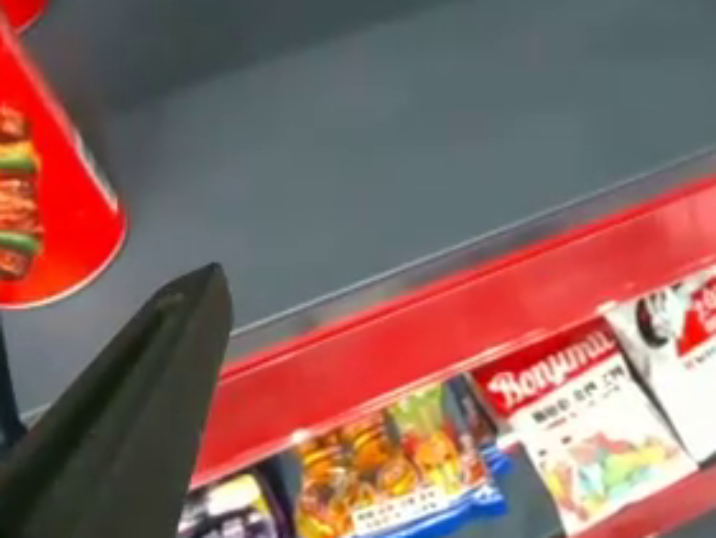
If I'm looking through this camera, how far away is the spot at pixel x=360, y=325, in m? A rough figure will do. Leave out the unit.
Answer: 0.31
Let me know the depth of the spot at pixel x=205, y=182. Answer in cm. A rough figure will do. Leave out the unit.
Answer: 36
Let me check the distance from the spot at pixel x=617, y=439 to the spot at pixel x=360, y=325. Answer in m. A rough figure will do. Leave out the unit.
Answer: 0.44
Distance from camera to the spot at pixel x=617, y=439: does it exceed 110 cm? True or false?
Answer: false
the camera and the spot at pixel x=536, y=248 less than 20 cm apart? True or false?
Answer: false
